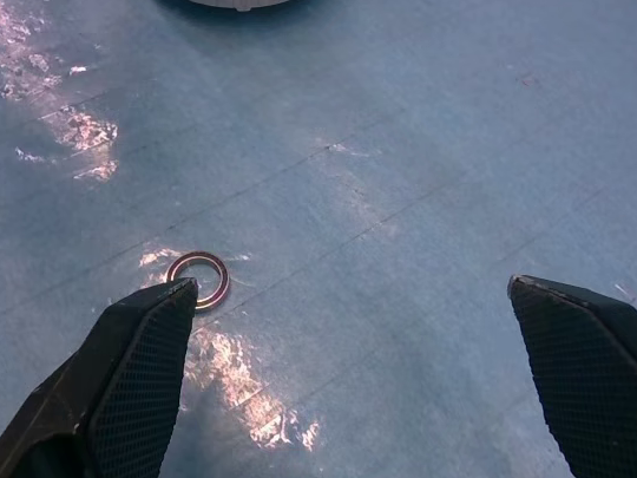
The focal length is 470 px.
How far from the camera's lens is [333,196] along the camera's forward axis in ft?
0.585

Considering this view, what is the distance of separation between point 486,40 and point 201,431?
8.66 inches

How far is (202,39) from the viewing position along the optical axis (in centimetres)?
20.9

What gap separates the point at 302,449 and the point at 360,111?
13.5cm

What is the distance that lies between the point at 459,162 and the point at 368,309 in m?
0.078

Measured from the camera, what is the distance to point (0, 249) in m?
0.152

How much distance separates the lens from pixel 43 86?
0.186m

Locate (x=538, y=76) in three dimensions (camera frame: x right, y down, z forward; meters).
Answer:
(0.106, -0.079, 0.228)

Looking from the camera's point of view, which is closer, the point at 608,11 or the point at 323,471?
the point at 323,471

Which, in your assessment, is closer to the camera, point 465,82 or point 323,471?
point 323,471

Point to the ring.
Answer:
[198, 281]

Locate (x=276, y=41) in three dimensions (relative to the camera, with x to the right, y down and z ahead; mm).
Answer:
(-19, -91, 215)

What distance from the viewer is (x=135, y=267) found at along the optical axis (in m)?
0.155

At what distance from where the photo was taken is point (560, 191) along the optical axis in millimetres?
196

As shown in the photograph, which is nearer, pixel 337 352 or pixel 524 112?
pixel 337 352

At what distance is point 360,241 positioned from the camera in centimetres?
17.1

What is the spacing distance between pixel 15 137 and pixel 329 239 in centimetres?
12.6

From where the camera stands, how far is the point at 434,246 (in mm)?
175
